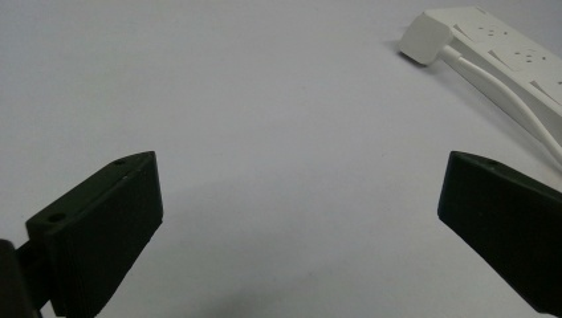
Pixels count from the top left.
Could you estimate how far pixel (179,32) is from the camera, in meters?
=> About 0.238 m from the camera.
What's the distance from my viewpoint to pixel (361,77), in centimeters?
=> Approximately 24.0 cm.
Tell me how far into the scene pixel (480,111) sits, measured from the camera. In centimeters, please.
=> The depth is 24.0 cm.
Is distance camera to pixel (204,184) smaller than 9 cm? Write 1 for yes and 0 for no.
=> 0
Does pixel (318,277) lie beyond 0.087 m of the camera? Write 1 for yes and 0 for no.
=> 1
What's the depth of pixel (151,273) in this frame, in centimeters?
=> Roughly 12.6 cm.
